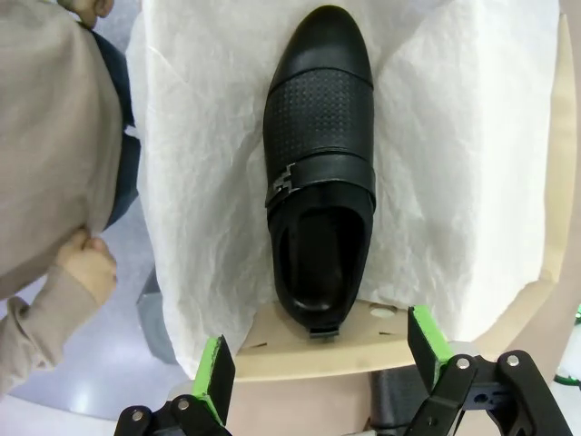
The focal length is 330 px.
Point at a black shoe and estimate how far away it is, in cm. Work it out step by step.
Pixel: (320, 102)
Opposite edges: (266, 171), (373, 170)
Size in pixels = sqrt((373 - 266)**2 + (171 - 170)**2) = 107 px
Actual size ~ 8.2 cm
Depth = focal length * actual size / size in pixels = 330 * 8.2 / 107 = 25.3 cm
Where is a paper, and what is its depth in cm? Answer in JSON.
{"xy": [463, 68], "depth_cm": 17.9}
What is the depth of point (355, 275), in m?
0.238
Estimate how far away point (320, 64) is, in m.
0.241
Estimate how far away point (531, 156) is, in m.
0.271
